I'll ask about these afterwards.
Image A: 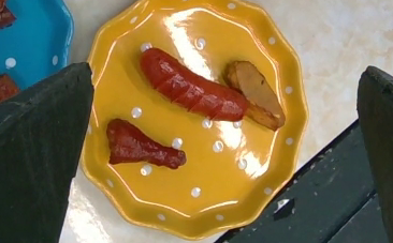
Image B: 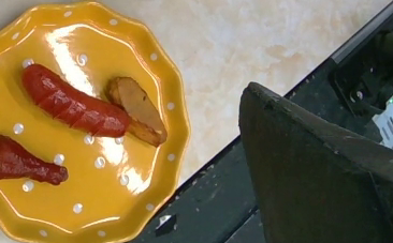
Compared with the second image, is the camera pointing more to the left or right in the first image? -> Left.
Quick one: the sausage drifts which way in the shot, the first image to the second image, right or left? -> Left.
